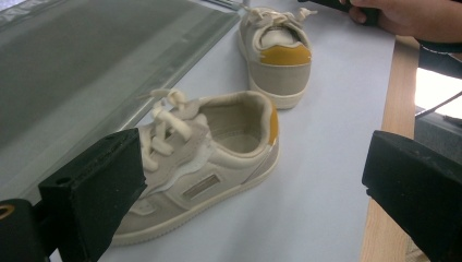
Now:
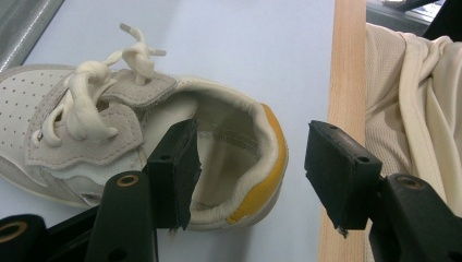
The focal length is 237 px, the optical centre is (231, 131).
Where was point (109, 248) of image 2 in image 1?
on the gripper
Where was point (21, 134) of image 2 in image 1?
hidden
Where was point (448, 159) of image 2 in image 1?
out of view
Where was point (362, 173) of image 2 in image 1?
on the gripper
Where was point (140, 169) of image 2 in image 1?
on the gripper
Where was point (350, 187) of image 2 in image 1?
on the gripper
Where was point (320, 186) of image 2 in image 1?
on the gripper
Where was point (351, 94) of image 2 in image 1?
[388, 238]
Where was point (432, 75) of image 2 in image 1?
out of view
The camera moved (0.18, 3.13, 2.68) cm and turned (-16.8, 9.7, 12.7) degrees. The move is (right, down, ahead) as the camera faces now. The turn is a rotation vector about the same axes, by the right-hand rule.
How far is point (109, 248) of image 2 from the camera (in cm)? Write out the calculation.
Same point in image 1: it moves with the camera, so can't triangulate
Depth ≈ 4.7 cm
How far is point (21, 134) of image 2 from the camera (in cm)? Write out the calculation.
Same point in image 1: hidden, so can't triangulate
Depth ≈ 10.6 cm
